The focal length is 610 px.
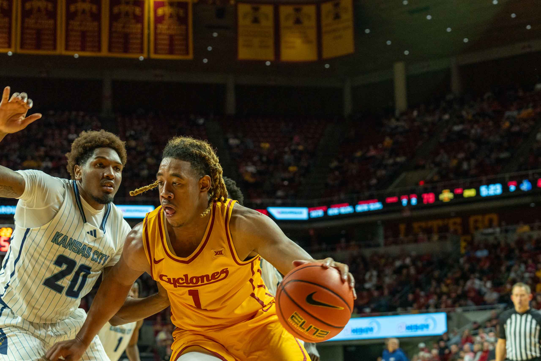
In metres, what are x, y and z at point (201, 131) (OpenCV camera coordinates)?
(-3.23, -2.29, 28.62)

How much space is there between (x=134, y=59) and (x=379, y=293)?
15.9 meters

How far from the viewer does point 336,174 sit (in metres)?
27.1

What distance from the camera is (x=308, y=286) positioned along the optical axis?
3006mm

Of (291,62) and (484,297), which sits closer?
(484,297)

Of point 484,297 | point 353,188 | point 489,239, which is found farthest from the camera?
point 353,188

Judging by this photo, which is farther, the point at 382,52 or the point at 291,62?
the point at 382,52

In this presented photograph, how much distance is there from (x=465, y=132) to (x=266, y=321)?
23.1 m

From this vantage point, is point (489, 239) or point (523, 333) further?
point (489, 239)

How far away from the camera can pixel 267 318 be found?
3.69 m

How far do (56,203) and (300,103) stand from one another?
93.8ft

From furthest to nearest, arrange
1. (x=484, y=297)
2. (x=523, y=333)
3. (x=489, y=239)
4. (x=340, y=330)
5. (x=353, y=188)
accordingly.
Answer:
(x=353, y=188)
(x=489, y=239)
(x=484, y=297)
(x=523, y=333)
(x=340, y=330)

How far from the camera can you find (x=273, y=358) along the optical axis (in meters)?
3.52

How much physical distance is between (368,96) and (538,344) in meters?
25.0

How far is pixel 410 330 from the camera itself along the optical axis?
16281mm

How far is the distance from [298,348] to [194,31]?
2344cm

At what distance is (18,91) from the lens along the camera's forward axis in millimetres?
28562

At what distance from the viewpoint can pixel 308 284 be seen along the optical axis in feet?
9.87

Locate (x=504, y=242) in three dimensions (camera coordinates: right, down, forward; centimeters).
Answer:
(778, 205, 2036)

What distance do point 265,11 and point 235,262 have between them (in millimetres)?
20527

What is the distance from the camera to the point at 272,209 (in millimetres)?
24625

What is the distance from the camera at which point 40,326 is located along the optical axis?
164 inches

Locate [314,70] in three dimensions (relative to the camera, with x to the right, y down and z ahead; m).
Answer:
(2.21, -5.52, 30.73)
